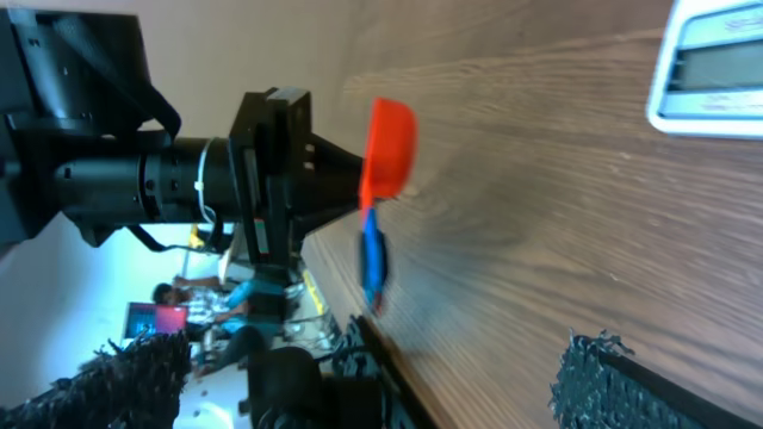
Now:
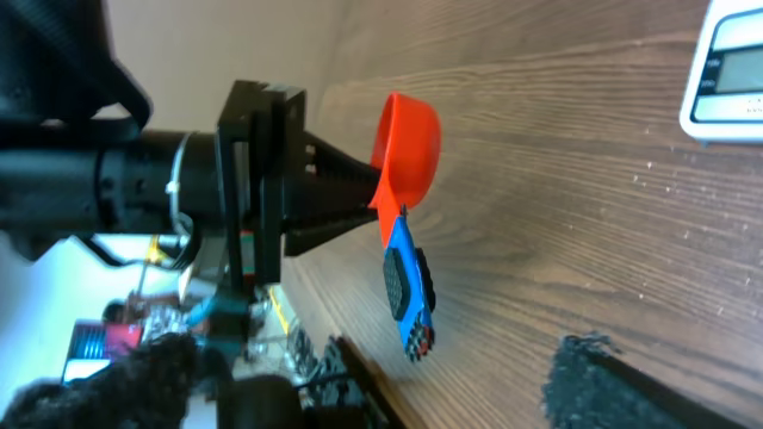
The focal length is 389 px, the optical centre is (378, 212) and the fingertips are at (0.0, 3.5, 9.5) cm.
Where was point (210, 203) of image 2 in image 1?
[229, 196]
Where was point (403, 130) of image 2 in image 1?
[383, 131]
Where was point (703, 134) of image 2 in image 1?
[669, 128]
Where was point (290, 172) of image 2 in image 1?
[291, 169]
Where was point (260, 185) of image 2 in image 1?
[266, 182]
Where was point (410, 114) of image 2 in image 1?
[389, 117]
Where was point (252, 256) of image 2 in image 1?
[265, 239]
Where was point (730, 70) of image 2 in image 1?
[693, 68]
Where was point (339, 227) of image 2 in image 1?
[336, 213]
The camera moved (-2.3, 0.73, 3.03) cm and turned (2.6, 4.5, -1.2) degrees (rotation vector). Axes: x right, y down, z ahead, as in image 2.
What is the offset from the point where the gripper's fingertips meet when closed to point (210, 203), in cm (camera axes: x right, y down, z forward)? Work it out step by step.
Match in image 1: (229, 196)
Lens distortion: small
Without the rotation = (229, 196) rotated by (-2.6, -4.5, 1.2) degrees = (193, 210)
Parallax in x = 193 - 210 = -17 px
Pixels from centre = 193 - 378 = -185 px
Depth = (focal length * move right - pixels from centre * move ahead) / parallax = (389 * (-2.3) - (-185) * 3.03) / (-17) = (-894.7 - (-560.55)) / (-17) = -334.15 / (-17) = 19.7 cm
Right of the camera = (x - centre x) * depth / focal length = (210 - 378) * 19.7 / 389 = -8.5 cm
Down from the camera = (y - centre y) * depth / focal length = (203 - 212) * 19.7 / 389 = -0.5 cm
From the fingertips = (right, down, depth) - fingertips = (-8.5, -0.5, 19.7) - (0.0, 3.5, 9.5) = (-8.5, -4.0, 10.2) cm
Would closing now pinch that exact spot? no
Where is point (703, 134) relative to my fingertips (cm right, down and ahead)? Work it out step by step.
Match in image 1: (669, 128)
Lens distortion: small
Without the rotation = (669, 128) rotated by (-2.6, -4.5, 1.2) degrees = (623, 156)
Parallax in x = 623 - 703 = -80 px
Pixels from centre = 623 - 378 = 245 px
Depth = (focal length * move right - pixels from centre * move ahead) / parallax = (389 * (-2.3) - 245 * 3.03) / (-80) = (-894.7 - 742.35) / (-80) = -1637.05 / (-80) = 20.5 cm
Right of the camera ~ 17.4 cm
Down from the camera ~ -4.2 cm
From the fingertips = (right, down, depth) - fingertips = (17.4, -4.2, 20.5) - (0.0, 3.5, 9.5) = (17.4, -7.7, 11.0) cm
Would closing now pinch that exact spot? no
